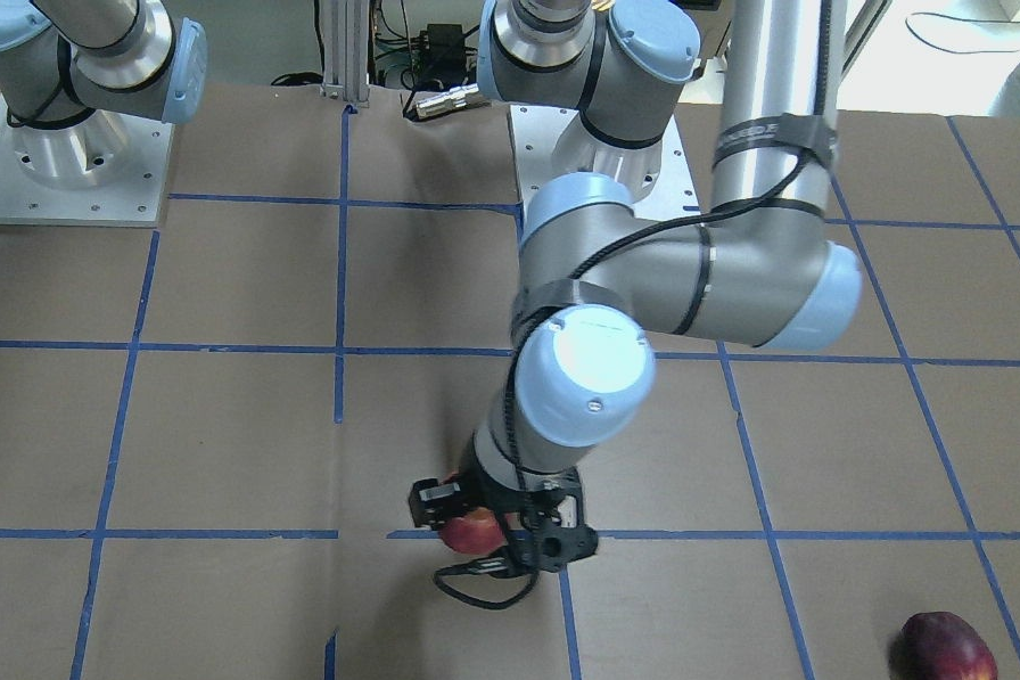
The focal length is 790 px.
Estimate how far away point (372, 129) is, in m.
1.166
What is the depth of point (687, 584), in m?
0.844
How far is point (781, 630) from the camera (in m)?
0.827
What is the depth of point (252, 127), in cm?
116.0
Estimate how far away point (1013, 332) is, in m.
1.036
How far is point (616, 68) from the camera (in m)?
0.944
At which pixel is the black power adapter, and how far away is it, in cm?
(441, 48), 221.9 cm
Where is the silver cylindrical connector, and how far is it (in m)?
(455, 98), 1.174 m
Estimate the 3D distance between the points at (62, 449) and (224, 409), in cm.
18.4
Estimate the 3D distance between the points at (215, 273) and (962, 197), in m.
1.072
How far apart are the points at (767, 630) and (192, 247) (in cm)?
82.1
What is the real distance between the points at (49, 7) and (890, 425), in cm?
101.9
